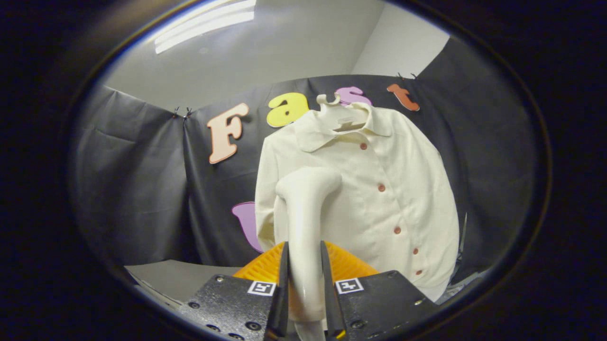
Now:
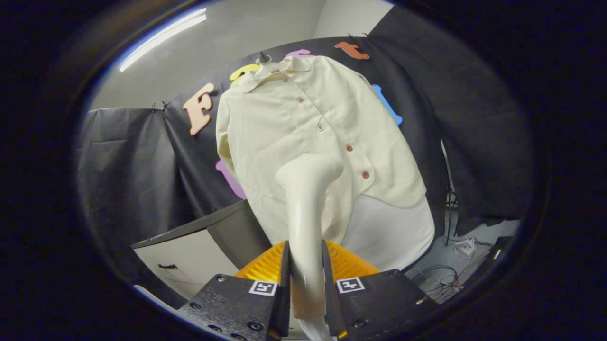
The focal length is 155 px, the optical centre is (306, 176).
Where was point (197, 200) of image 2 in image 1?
[204, 240]
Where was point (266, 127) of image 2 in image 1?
[335, 217]
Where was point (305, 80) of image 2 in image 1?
[387, 151]
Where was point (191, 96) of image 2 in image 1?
[219, 113]
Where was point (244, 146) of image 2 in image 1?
hidden
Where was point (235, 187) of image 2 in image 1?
[252, 238]
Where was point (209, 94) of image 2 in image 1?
[241, 118]
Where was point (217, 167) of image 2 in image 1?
[234, 211]
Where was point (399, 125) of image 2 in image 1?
hidden
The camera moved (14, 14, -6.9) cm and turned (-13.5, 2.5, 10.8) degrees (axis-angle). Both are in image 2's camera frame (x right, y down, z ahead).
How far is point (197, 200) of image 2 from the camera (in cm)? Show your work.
In image 1: (204, 240)
Lens distortion: too large to triangulate
Depth by eye ≈ 65.4 cm
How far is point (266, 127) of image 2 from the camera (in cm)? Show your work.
In image 1: (335, 217)
Lens distortion: too large to triangulate
Depth by eye ≈ 33.6 cm
